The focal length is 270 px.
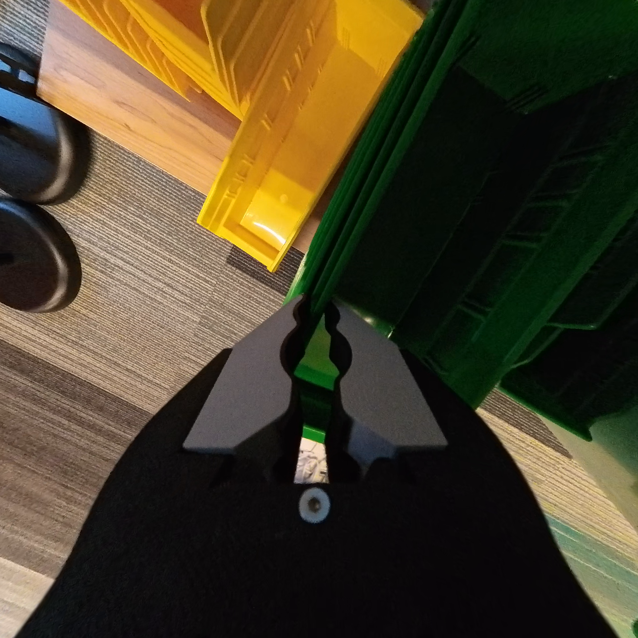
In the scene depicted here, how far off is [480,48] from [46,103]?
0.599m

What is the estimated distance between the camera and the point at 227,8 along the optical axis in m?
0.189

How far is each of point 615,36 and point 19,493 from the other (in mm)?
1465

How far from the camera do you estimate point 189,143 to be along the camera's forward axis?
40.7 centimetres

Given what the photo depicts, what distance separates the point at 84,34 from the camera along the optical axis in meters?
0.372

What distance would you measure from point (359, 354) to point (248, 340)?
0.134 feet

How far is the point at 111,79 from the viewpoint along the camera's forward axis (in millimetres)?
387

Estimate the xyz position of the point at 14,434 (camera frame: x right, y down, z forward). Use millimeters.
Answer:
(-867, 330, 763)

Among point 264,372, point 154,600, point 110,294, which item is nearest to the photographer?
point 154,600

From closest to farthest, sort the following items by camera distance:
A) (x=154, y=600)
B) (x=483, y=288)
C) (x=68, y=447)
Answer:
(x=154, y=600), (x=483, y=288), (x=68, y=447)

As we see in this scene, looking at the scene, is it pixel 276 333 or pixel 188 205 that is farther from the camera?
pixel 188 205

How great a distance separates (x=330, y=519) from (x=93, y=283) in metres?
0.755

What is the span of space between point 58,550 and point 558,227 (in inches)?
60.51

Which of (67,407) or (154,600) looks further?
(67,407)

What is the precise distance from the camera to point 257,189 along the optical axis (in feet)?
1.281

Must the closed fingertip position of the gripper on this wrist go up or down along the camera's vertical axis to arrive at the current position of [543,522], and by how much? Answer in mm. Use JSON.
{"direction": "down", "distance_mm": 52}

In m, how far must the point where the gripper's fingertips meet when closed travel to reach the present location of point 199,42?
0.245

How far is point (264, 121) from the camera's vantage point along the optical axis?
1.004 feet

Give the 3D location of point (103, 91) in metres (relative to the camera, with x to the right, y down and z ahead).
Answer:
(-0.316, -0.333, 0.393)

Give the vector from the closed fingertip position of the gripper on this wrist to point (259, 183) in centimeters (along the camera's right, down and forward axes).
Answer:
(-8.3, -18.2, 23.1)

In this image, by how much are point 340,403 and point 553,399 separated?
1.113 ft

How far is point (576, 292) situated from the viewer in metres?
0.217

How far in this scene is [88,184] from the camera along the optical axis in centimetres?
52.9

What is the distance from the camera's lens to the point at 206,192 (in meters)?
0.428

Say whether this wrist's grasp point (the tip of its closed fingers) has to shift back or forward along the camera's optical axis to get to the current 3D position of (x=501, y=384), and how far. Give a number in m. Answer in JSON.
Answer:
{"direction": "forward", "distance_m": 0.096}

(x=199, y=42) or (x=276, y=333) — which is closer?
(x=276, y=333)

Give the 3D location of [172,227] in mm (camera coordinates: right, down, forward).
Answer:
(-296, -187, 543)
